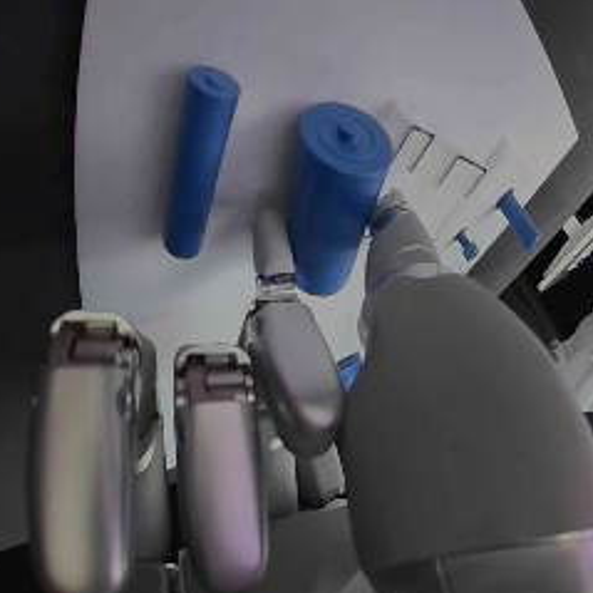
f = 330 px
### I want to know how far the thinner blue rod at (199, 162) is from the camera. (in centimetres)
From where the picture was taken, the thinner blue rod at (199, 162) is about 8.2 cm away.

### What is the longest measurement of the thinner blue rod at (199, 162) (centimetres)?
The physical length of the thinner blue rod at (199, 162) comes to roughly 4.8 cm.

